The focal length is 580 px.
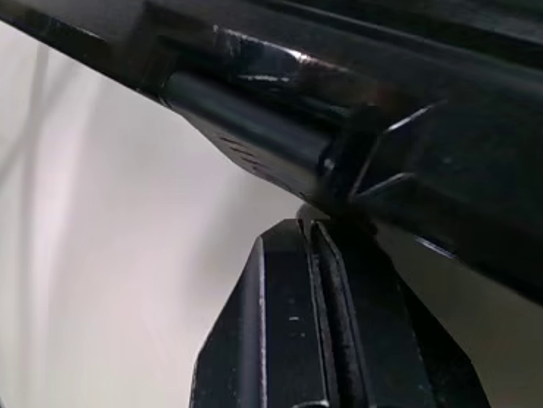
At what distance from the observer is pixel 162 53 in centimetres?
7.9

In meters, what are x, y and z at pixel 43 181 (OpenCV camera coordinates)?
(-0.057, -0.006, 0.140)

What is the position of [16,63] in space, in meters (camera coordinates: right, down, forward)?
(-0.071, -0.039, 0.156)

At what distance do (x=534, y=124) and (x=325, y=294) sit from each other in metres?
0.030

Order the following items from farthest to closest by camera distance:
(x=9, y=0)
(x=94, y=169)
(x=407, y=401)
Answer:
(x=94, y=169) > (x=9, y=0) > (x=407, y=401)

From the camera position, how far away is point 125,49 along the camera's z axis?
8.3 cm

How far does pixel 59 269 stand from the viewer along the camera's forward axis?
0.130m

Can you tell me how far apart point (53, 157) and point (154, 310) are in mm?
53

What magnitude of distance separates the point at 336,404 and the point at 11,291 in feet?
0.354

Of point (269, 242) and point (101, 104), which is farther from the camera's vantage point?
point (101, 104)

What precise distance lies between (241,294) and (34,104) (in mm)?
103

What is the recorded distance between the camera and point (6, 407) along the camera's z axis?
133 millimetres

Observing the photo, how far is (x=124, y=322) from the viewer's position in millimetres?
115

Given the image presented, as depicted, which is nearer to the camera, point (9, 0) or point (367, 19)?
point (367, 19)

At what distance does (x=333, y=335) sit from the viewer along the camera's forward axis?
67mm

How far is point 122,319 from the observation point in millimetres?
116

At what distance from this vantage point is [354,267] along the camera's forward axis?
7.3cm

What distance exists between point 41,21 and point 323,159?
0.060 m

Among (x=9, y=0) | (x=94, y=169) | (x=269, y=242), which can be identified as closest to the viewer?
(x=269, y=242)

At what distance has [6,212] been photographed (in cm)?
14.7

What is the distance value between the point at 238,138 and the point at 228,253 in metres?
0.037

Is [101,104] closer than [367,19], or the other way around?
[367,19]

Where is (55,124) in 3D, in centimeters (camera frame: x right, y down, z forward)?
(-5.4, -2.0, 14.1)
